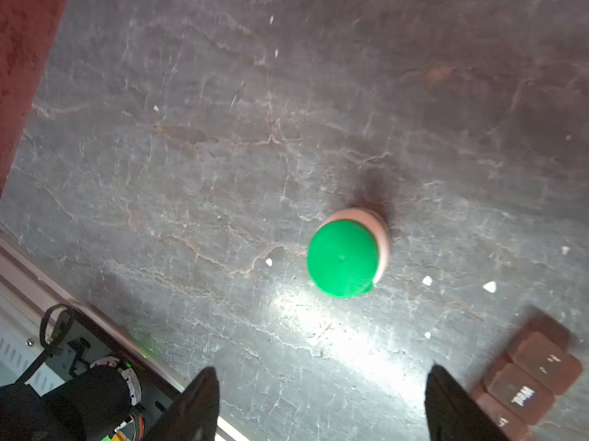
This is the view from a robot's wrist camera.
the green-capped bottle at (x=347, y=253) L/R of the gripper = Right
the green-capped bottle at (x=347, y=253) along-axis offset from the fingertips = 3 inches
